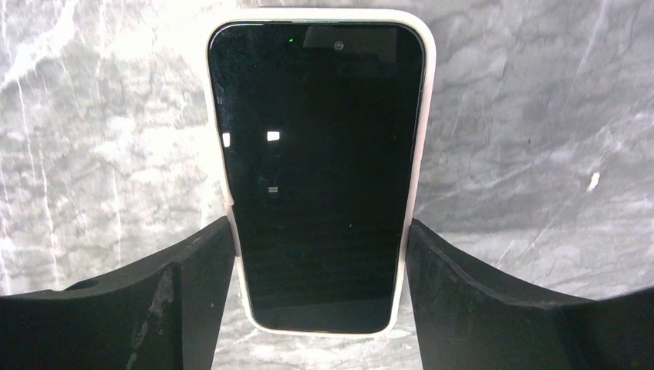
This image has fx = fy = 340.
- farther item, pixel (160, 66) vs pixel (324, 287): pixel (324, 287)
- farther item, pixel (620, 94) vs pixel (373, 310): pixel (373, 310)
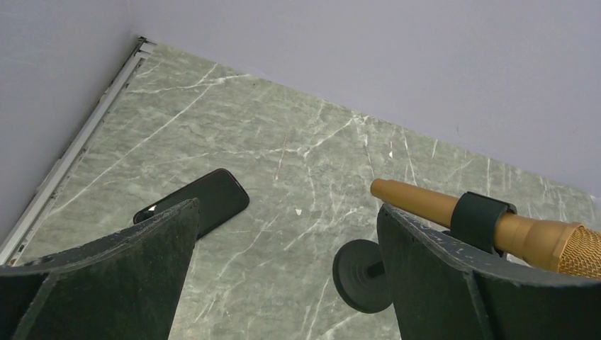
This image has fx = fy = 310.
- farther item, pixel (110, 113) vs pixel (451, 263): pixel (110, 113)
- farther item, pixel (25, 74) vs pixel (100, 116): pixel (100, 116)
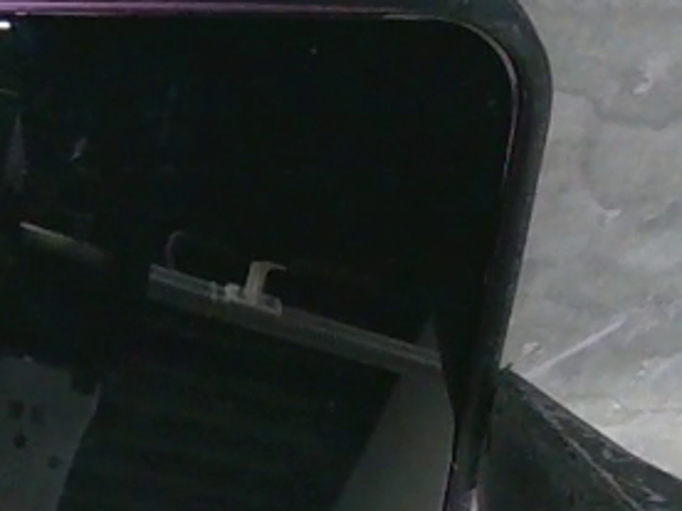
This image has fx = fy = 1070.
- farther item, pixel (250, 371) vs pixel (213, 107): pixel (250, 371)
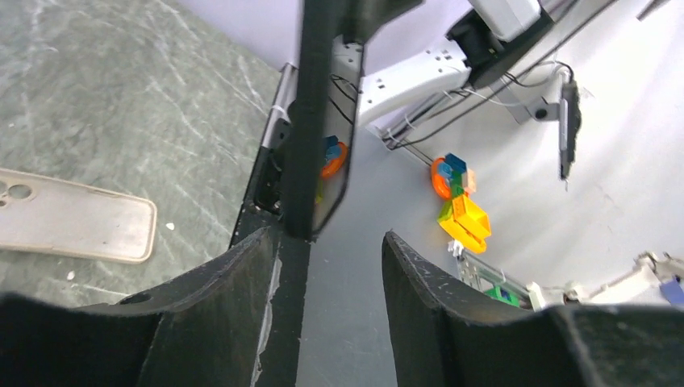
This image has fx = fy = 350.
- farther item, pixel (112, 149) vs pixel (586, 69): pixel (586, 69)
